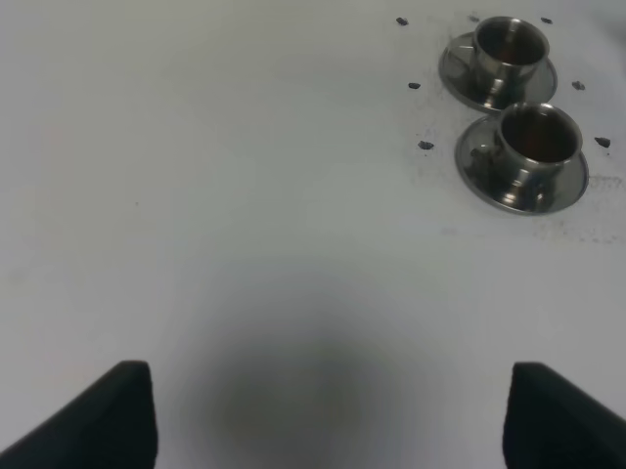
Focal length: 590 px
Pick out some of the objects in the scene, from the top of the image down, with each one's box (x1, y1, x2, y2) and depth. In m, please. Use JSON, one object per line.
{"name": "metal cup", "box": [470, 17, 550, 98], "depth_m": 0.470}
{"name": "metal saucer", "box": [439, 32, 558, 112], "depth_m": 0.476}
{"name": "metal cup", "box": [492, 103, 583, 192], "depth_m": 0.410}
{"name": "metal saucer", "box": [455, 116, 589, 215], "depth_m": 0.424}

